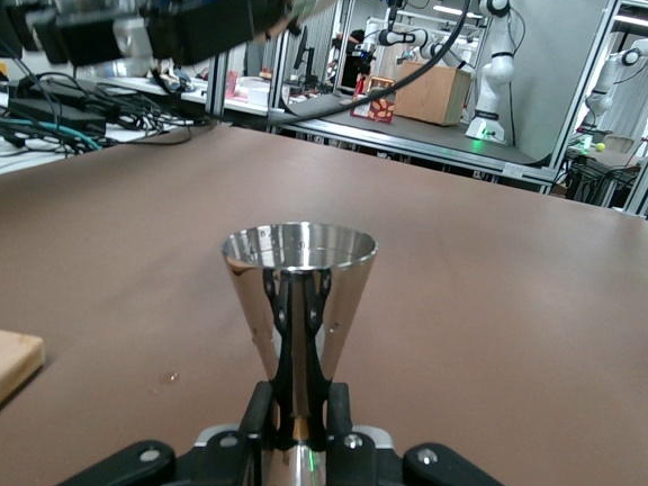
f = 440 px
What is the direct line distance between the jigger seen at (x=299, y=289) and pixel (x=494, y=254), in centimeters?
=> ~60.0 centimetres.
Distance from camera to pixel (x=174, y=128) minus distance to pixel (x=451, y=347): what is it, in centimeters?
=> ~68.6 centimetres.
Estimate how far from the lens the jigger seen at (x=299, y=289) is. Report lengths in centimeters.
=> ~11.4 centimetres.
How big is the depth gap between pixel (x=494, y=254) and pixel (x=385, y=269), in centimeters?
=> ~12.8 centimetres.
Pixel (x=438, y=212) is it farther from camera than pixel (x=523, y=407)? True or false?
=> True.
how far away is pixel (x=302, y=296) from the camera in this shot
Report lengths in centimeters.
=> ~11.5 centimetres.
